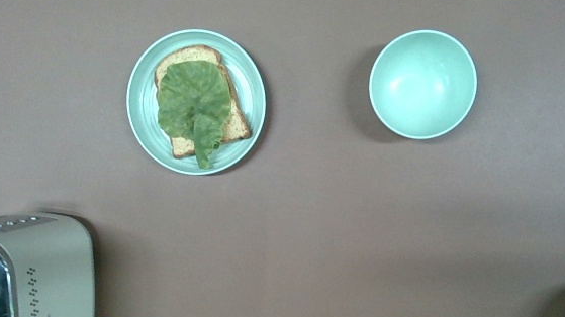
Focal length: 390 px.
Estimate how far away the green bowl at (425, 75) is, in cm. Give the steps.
True span ~ 13.5 cm
Edge pixels: (422, 30), (422, 138)
Span in the image = 138 - 30 = 108 px
Depth = focal length * true span / span in the image = 390 * 13.5 / 108 = 48.8 cm
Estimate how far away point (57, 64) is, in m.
0.577
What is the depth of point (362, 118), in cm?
56.0
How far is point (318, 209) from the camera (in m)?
0.581
